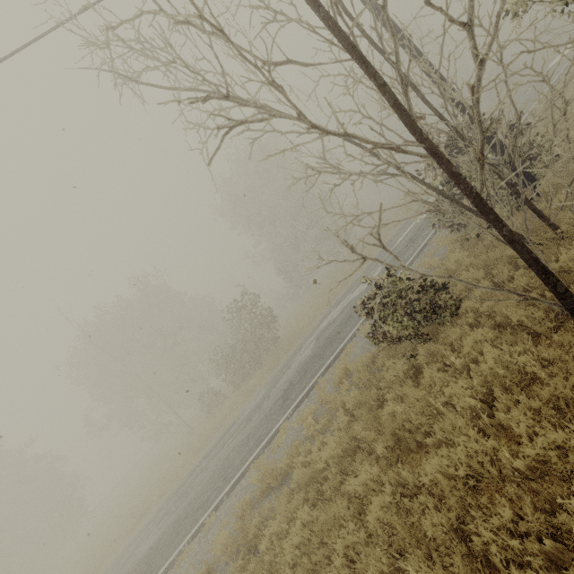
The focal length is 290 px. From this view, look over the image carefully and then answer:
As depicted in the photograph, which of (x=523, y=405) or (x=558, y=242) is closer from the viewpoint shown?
(x=523, y=405)

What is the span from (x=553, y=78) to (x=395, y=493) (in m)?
26.2

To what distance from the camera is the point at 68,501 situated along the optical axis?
1127 inches

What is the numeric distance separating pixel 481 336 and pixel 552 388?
1671mm

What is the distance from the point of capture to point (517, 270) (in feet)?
22.2

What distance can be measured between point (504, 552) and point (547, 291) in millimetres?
4002

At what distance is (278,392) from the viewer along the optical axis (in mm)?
13016

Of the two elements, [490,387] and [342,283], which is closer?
[490,387]

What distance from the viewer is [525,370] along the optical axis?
4410mm

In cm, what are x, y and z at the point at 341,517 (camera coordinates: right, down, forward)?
(93, 394, 490)

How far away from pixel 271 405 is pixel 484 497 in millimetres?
9912

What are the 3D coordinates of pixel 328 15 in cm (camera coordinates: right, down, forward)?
(54, -352, 372)

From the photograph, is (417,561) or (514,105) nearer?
(417,561)

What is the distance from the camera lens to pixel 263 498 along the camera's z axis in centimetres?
747

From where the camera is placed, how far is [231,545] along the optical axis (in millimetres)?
6605

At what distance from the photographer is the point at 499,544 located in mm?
2885

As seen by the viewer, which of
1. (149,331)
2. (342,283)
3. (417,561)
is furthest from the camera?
(149,331)

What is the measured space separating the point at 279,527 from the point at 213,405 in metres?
19.0

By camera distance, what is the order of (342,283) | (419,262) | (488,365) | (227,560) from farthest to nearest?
(342,283) > (419,262) > (227,560) > (488,365)

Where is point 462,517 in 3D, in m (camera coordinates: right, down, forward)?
(2.03, 2.68, 3.33)

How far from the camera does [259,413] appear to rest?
12773 millimetres
